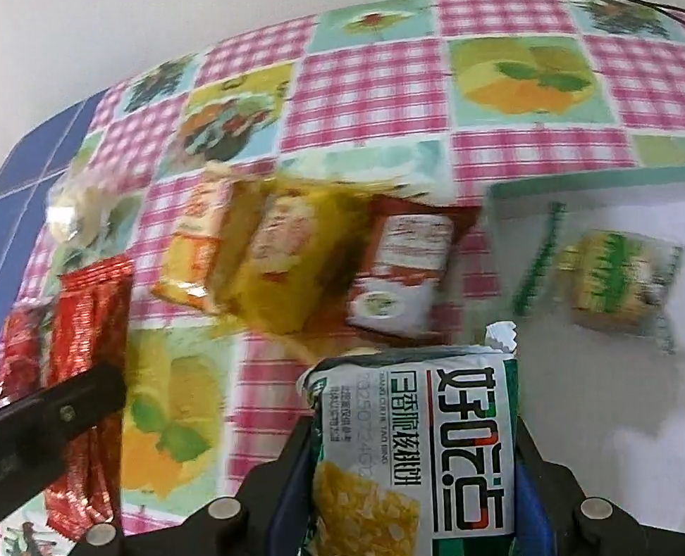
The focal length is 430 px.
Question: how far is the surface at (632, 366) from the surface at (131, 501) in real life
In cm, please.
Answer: around 28.9 centimeters

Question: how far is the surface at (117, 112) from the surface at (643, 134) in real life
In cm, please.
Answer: around 52.1 centimeters

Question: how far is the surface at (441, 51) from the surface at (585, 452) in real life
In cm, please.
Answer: around 31.0 centimeters

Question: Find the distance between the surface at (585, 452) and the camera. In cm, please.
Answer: around 16.1 centimeters

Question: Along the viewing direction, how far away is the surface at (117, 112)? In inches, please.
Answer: around 17.2 inches

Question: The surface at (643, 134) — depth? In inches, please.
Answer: around 9.1 inches

